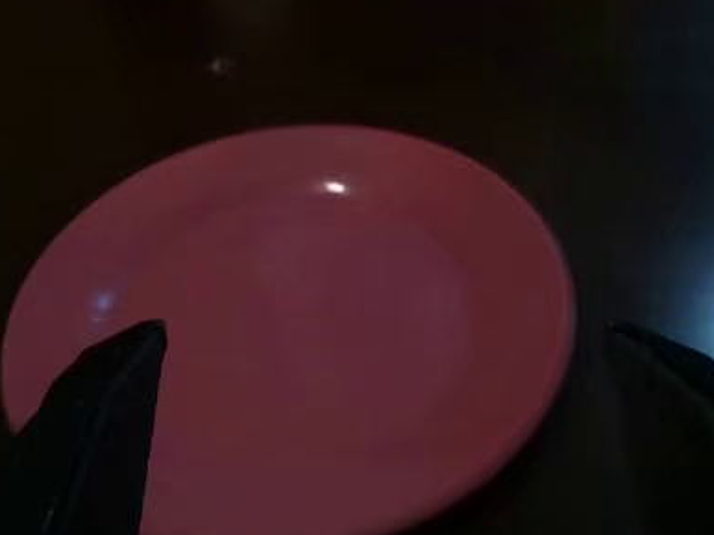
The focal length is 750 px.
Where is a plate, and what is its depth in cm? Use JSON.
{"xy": [361, 295], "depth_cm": 26.4}
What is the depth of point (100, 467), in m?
0.077
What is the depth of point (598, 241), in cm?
27.0
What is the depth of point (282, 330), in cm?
25.7
